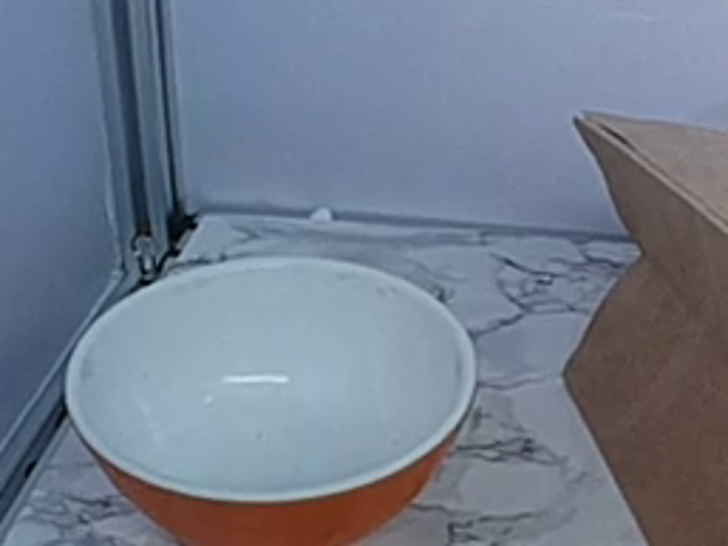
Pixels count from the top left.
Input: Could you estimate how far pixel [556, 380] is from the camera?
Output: about 35.7 centimetres
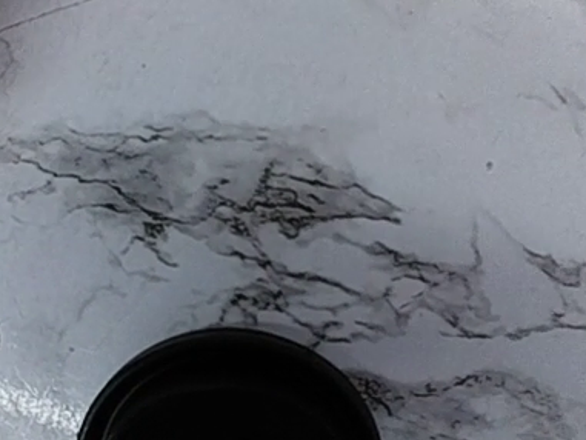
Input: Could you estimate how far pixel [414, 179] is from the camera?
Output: about 14.4 centimetres
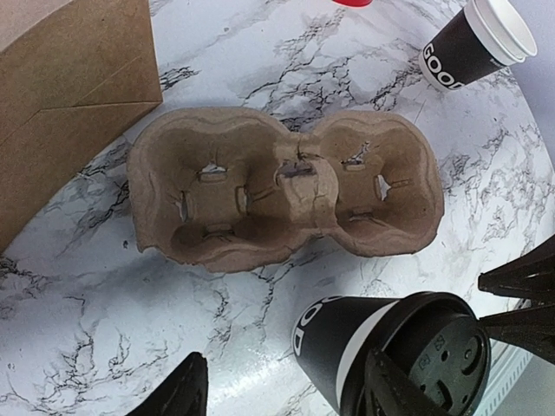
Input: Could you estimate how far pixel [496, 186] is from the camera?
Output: about 30.8 centimetres
